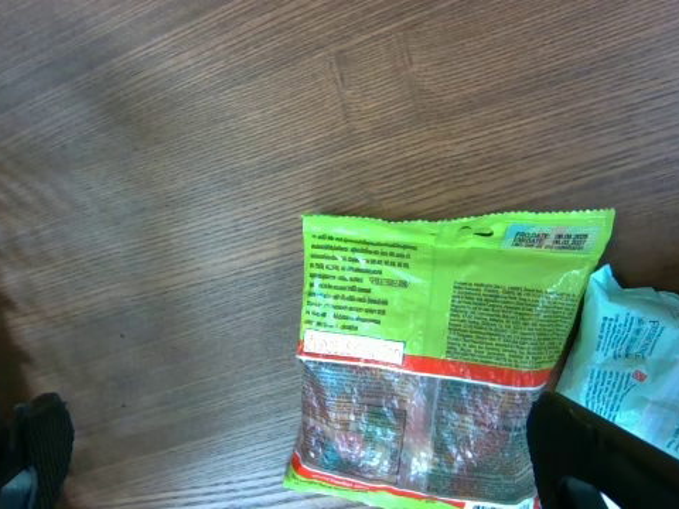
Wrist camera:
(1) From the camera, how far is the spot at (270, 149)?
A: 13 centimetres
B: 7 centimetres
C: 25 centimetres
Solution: C
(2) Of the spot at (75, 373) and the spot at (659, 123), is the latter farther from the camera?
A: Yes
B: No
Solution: B
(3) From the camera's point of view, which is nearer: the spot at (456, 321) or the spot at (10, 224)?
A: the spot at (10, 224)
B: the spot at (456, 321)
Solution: B
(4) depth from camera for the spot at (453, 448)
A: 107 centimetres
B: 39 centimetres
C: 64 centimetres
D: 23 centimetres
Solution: D
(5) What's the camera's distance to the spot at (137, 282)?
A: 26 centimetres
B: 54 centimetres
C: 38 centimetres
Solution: A
